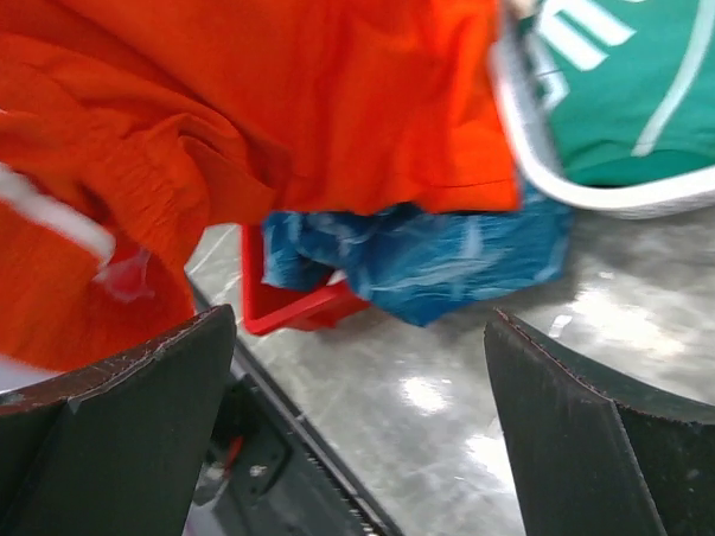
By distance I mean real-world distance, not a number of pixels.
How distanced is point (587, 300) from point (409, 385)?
16.4cm

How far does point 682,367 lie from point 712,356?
0.71 inches

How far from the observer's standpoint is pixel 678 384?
0.957 ft

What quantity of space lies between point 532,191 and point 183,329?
0.256 meters

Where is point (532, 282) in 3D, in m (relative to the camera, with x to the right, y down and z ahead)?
(0.129, 0.011, 0.337)

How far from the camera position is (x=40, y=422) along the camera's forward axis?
0.066 m

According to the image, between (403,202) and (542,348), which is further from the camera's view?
(403,202)

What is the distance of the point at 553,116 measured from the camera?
0.358 meters

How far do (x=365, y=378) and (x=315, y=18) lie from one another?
0.303 meters

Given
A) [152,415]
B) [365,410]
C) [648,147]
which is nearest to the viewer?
[152,415]

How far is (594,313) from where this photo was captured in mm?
335

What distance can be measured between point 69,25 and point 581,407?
0.265 m

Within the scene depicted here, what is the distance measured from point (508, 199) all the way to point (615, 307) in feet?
0.374

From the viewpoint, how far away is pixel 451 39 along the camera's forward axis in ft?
1.054

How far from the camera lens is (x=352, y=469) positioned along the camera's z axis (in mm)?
419

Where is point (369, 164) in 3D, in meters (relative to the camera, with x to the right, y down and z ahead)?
(0.009, -0.074, 0.332)

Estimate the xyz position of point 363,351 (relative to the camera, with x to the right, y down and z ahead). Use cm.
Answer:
(0.6, 8.0, 45.1)

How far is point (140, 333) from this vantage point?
239 mm

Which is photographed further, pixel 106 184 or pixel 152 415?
pixel 106 184

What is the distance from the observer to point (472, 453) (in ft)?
1.177

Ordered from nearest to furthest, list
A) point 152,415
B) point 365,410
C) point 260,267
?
point 152,415 < point 365,410 < point 260,267

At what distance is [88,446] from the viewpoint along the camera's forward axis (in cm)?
7.7

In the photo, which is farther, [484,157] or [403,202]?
[403,202]
